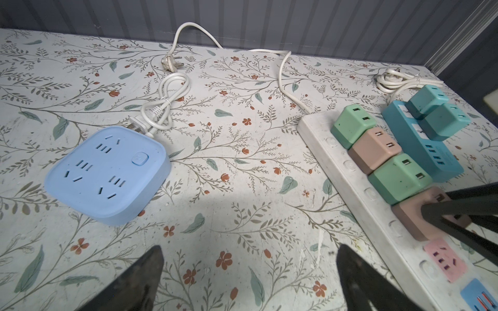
Prompt: Pulling a blind down over this picture from the top, which disappears first: the light-blue square socket block near (429, 152) or the blue socket block near (429, 97)?
Response: the blue socket block

Prompt: If something struck the teal plug near (447, 120) on its left as seen in the photo, would the teal plug near (447, 120) move toward the middle or the edge of the frame?
Response: the edge

Prompt: Would the light-blue square socket block near (429, 152) be in the half of this photo touching the neighbouring image if the neighbour went on the left?
Response: no

Prompt: One statement says the white power strip near (422, 281) is right of the image centre; another says it is left. Which should be accepted, the second or the first?
Response: the first

Prompt: If the teal plug near (447, 120) were perfectly sharp in this shot, would any blur on the white power strip near (422, 281) come from it being in front of the focus or behind the focus?
Response: in front of the focus

